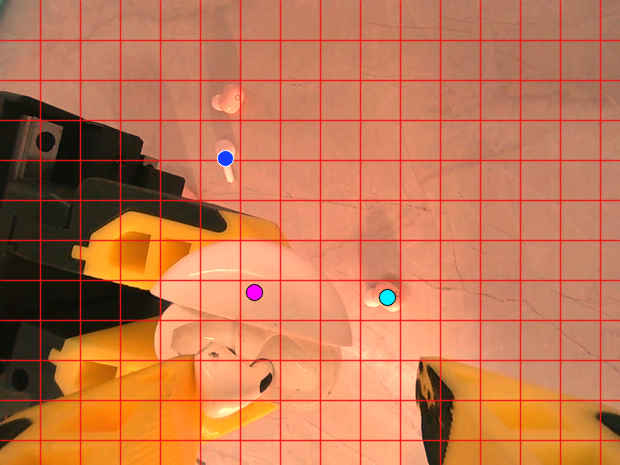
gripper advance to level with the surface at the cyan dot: 139 mm
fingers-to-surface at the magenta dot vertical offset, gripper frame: up: 26 mm
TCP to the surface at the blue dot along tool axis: 215 mm
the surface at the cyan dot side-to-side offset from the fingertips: right: 52 mm
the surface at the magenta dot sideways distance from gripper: left: 12 mm
